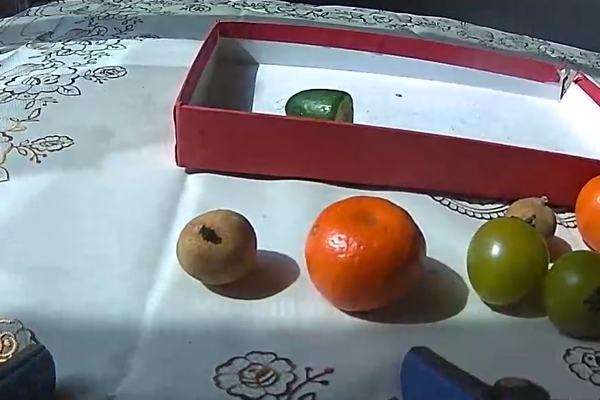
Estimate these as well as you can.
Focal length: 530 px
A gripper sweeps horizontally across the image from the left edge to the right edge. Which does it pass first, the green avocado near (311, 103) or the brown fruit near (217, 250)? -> The brown fruit.
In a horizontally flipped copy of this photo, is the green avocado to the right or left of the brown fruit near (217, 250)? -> Left.
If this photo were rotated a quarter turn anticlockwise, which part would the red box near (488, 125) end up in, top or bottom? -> Top.
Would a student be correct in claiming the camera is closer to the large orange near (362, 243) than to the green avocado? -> Yes.
